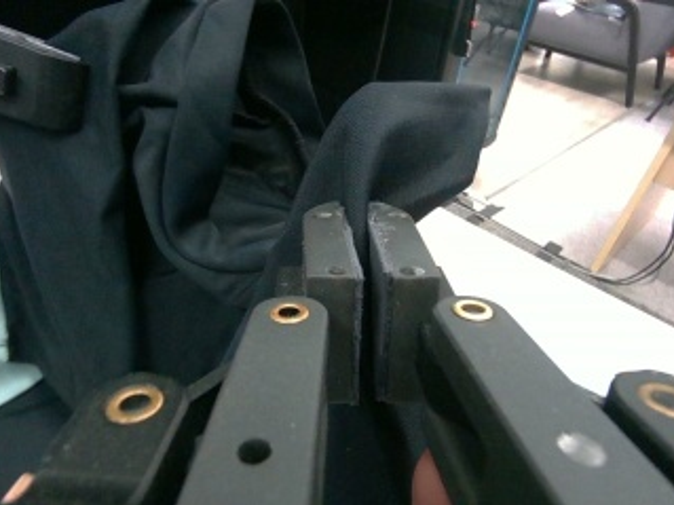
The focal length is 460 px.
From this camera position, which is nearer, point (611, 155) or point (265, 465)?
point (265, 465)

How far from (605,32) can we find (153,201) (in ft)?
10.553

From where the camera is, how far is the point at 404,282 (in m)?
0.081

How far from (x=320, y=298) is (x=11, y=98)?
13.8 centimetres

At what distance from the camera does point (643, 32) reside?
2.601 meters

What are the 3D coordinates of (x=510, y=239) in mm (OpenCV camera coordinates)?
(593, -44, 1597)

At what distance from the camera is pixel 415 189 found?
0.135m

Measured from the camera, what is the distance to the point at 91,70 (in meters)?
0.162

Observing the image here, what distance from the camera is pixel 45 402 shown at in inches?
9.08

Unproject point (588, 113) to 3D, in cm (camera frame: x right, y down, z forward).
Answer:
(143.7, -79.9, 267.0)

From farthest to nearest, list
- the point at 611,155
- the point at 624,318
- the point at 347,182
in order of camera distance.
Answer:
the point at 611,155, the point at 624,318, the point at 347,182

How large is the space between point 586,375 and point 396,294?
241 millimetres

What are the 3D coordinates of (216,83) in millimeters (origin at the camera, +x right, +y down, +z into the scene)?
(-40, -57, 152)

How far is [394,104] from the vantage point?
4.92 inches

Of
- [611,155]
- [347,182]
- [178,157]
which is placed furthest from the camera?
[611,155]

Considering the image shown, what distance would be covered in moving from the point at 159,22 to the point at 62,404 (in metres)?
0.192

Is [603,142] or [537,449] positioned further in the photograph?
[603,142]

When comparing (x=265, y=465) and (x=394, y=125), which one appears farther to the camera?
(x=394, y=125)

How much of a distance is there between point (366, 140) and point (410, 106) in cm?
1.8

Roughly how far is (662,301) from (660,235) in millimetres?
359

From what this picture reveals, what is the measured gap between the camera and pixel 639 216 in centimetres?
144.6

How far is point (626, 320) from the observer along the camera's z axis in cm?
33.9

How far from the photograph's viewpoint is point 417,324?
8.4 cm
